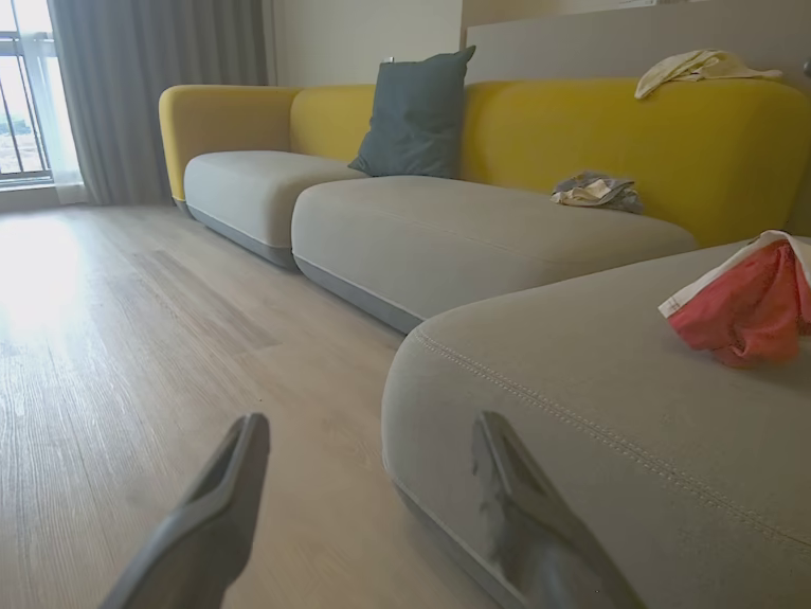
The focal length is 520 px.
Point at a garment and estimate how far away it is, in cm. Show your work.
Pixel: (754, 303)
Opposite edges: (726, 261), (792, 357)
Apparent span = √((792 - 726)² + (357 - 261)²) = 116 px
Real span ≈ 10.5 cm
Distance from the camera = focal length · real span / apparent span = 520 · 10.5 / 116 = 47.1 cm
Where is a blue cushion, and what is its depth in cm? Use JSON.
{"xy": [414, 112], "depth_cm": 177.8}
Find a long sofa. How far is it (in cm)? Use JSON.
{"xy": [453, 224], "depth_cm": 117.5}
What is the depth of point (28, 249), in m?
2.245
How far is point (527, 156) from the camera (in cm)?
157.2
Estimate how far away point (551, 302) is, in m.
0.662
